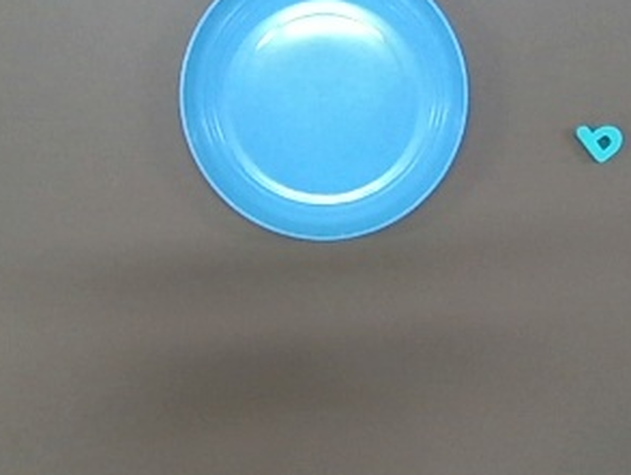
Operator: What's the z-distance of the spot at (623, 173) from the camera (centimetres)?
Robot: 60.4
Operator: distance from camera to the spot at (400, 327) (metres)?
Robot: 0.626
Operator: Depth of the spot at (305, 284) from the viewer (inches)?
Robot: 24.4
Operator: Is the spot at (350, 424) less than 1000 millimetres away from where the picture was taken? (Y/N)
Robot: Y
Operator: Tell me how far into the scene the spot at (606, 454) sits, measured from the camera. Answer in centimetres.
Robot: 64.8
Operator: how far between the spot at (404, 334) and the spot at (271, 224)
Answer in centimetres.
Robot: 13.3
